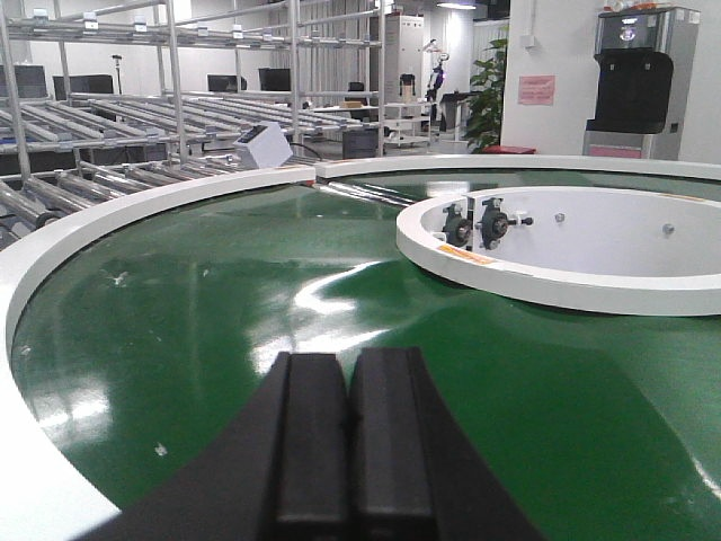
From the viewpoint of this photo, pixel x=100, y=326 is 576 millimetres away.
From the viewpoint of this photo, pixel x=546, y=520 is 325 millimetres away.
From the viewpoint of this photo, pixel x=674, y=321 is 582 millimetres away.
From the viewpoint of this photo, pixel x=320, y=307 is 628 millimetres away.
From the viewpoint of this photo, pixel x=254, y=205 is 1134 millimetres away.
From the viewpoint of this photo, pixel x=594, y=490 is 347 millimetres away.
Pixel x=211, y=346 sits 534 millimetres from the camera.
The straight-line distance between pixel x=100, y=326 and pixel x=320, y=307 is 230 millimetres.
